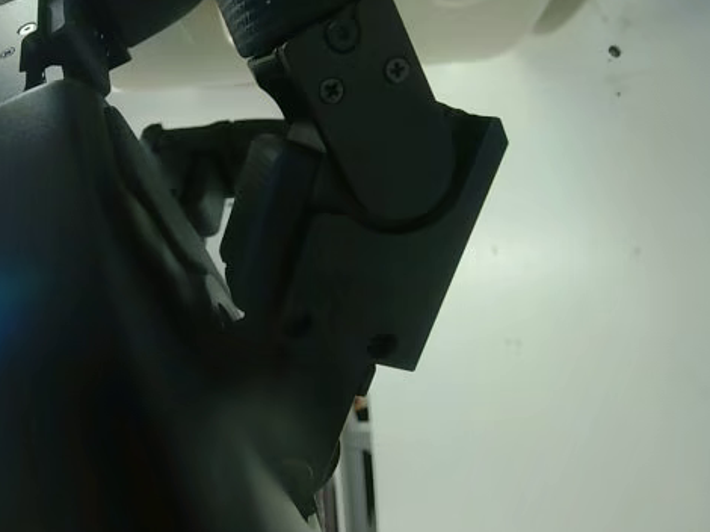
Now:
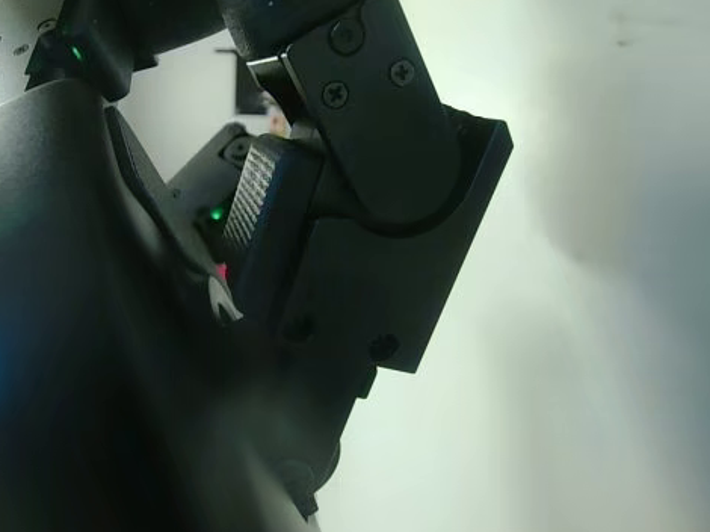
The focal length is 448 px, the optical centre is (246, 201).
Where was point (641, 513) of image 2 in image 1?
out of view
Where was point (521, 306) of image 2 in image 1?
[606, 320]
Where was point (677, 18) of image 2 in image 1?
[653, 67]
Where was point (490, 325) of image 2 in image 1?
[581, 356]
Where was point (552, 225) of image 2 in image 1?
[610, 241]
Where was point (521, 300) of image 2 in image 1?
[604, 315]
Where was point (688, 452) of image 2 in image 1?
out of view
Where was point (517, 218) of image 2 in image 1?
[578, 249]
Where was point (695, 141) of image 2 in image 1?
[695, 135]
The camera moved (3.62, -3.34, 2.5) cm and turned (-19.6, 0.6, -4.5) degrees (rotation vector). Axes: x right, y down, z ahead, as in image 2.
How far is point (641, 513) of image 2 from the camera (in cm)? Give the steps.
In image 1: out of view, so can't triangulate
Estimated depth ≈ 8.3 cm
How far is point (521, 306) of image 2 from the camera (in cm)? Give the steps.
In image 1: (606, 320)
Lens distortion: small
Corrected for the turn = (606, 320) rotated by (19.6, -0.6, 4.5) degrees = (580, 190)
Parallax in y = 190 − 306 = -116 px
Pixels from centre = 190 − 201 = -11 px
Depth = (focal length × move down − pixels from centre × move ahead) / parallax = (448 × (-3.34) − (-11) × 2.5) / (-116) = (-1496.32 − (-27.5)) / (-116) = -1468.82 / (-116) = 12.7 cm
